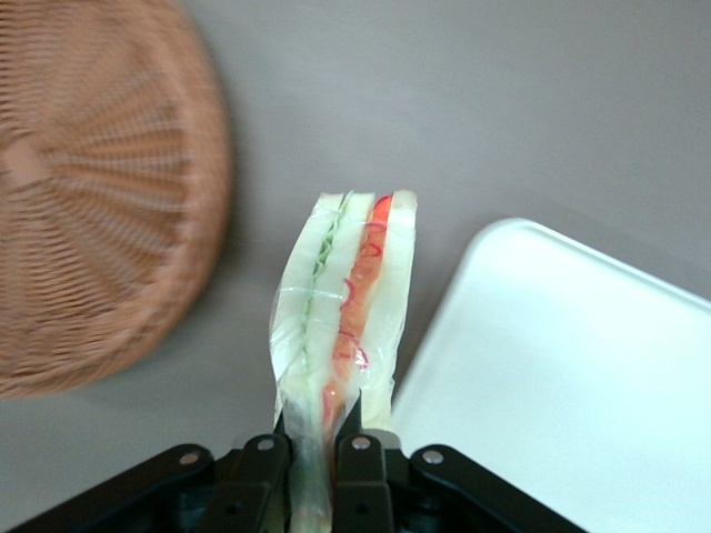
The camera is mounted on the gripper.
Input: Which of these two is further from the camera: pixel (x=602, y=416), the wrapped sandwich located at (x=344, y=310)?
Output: pixel (x=602, y=416)
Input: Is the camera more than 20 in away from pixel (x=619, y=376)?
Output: no
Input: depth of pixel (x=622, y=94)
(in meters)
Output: 0.279 m
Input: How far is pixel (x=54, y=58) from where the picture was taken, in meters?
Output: 0.271 m
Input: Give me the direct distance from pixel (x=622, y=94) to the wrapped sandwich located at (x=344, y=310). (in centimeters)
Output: 25.7 cm
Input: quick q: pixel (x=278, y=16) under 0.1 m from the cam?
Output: no
